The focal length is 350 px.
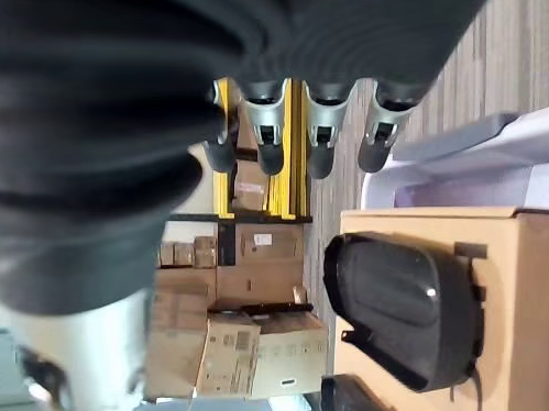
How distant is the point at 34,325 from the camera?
0.062m

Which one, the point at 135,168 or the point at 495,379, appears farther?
the point at 495,379

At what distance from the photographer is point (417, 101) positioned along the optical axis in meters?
0.128

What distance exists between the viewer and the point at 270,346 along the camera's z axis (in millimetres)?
1576

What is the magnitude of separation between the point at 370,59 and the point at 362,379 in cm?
48.8

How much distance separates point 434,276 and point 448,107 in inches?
35.50

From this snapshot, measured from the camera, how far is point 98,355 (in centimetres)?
7.0

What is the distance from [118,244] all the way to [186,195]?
1.7 centimetres

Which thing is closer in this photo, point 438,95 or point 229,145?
point 229,145

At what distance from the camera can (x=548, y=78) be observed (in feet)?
2.512

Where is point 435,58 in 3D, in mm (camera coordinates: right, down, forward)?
(40, -37, 90)

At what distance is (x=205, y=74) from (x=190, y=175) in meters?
0.020

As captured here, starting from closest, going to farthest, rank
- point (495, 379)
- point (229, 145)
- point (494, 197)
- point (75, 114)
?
1. point (75, 114)
2. point (229, 145)
3. point (495, 379)
4. point (494, 197)

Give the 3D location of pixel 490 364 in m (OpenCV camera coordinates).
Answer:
(0.180, 0.133, 0.282)

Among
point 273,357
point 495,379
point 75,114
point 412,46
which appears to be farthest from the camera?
point 273,357

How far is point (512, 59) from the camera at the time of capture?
0.851 m

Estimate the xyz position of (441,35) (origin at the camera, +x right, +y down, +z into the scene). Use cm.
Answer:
(3.8, -3.9, 8.2)

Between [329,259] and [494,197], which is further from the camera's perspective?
[329,259]

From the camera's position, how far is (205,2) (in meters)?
0.057

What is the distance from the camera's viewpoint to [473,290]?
0.295m

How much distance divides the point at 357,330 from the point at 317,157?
0.320 meters

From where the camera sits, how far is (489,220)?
28.7 cm

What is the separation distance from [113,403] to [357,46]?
0.101 meters
